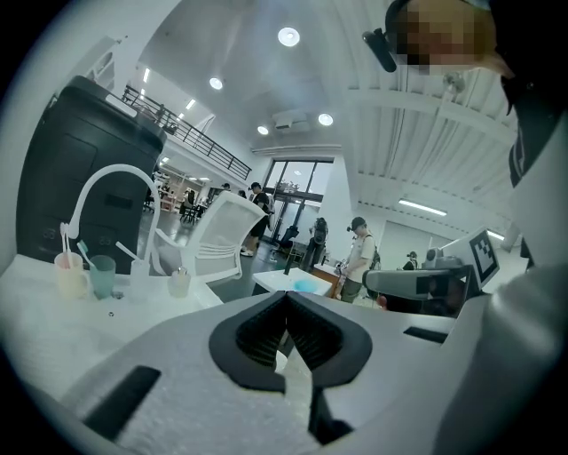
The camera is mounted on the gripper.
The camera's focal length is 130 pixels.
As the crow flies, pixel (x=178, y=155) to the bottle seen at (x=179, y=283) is 18.9 feet.
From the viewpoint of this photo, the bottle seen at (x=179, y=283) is 1.2 feet away.
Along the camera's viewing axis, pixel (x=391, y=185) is 8.1 feet out.
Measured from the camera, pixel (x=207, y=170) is 16.5 feet away.
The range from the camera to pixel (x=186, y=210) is 13.4 feet.
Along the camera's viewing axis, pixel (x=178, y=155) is 12.8 feet out.
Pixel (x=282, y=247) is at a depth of 15.0 feet.
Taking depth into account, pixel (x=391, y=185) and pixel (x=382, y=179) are 0.9 feet apart.
